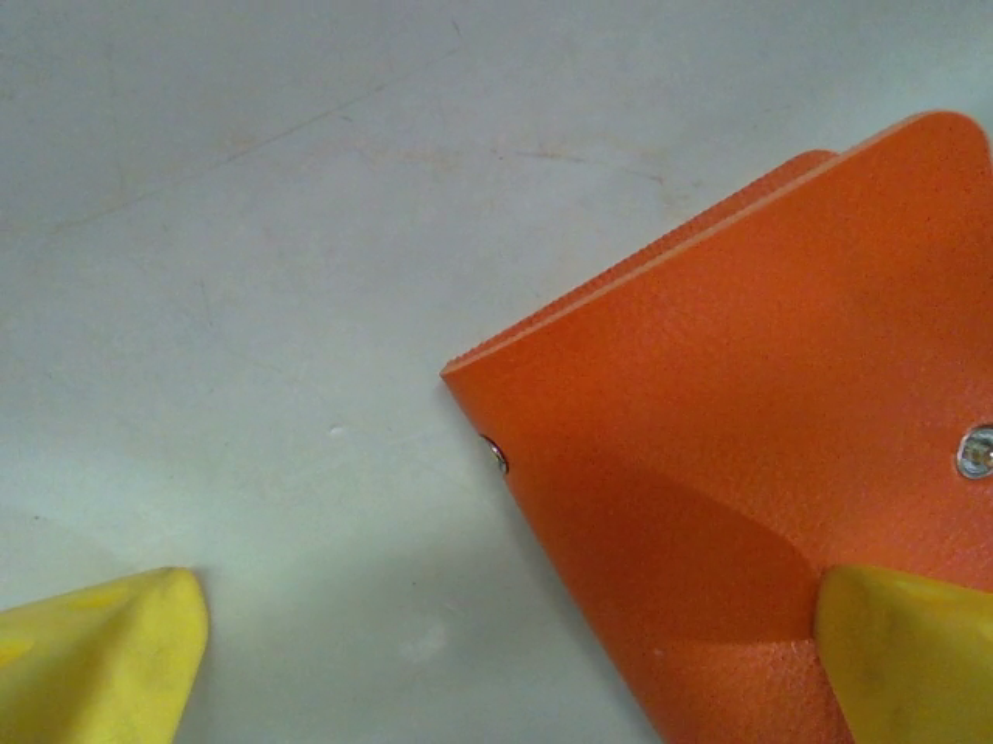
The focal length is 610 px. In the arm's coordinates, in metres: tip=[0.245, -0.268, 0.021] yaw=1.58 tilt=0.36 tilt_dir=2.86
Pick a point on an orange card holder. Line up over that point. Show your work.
Orange card holder: at (745, 433)
Spot straight below the gripper: (504, 583)
Gap right in the picture ≈ 0.032 m
Gap up in the picture ≈ 0.027 m
Picture right, in the arm's axes = (cos(yaw), sin(yaw)) = (cos(1.58), sin(1.58)) = (-0.009, 1.000)
Picture up, in the arm's axes = (-sin(yaw), cos(yaw)) = (-1.000, -0.009)
Move = gap right × picture right + gap up × picture up = 0.032 × (-0.009, 1.000) + 0.027 × (-1.000, -0.009) = (-0.027, 0.032) m
New position = tip + move = (0.245, -0.268) + (-0.027, 0.032) = (0.218, -0.236) m
Distance to move = √((-0.027)² + 0.032²) = 0.042 m
Lined up already (within 0.02 m)? 0.042 ≥ 0.02, so no
